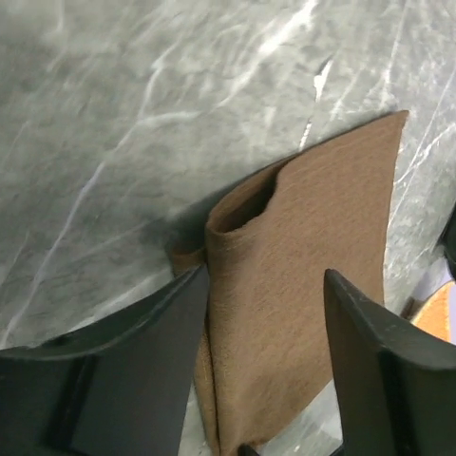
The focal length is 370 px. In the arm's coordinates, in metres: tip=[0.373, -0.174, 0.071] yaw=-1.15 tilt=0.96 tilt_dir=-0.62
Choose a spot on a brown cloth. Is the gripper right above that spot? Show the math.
Brown cloth: pixel (313, 228)
Where the gripper would land: (210, 249)
Error right in the image ≈ 0.112 m
Error up in the image ≈ -0.036 m, after correcting for the viewing angle (in raw pixels, the point is above the landing spot)
Image right, in the arm's axes = (cos(yaw), sin(yaw)) = (cos(-1.15), sin(-1.15)) = (0.408, -0.913)
Image up, in the arm's axes = (-sin(yaw), cos(yaw)) = (0.913, 0.408)
Move = error right × image right + error up × image up = 0.112 × (0.408, -0.913) + (-0.036) × (0.913, 0.408) = (0.013, -0.117) m
Target = tip + move = (0.373, -0.174) + (0.013, -0.117) = (0.386, -0.291) m
Distance to move = √(0.013² + (-0.117)²) = 0.118 m
Lined up (within 0.02 m)? 0.118 ≥ 0.02, so no
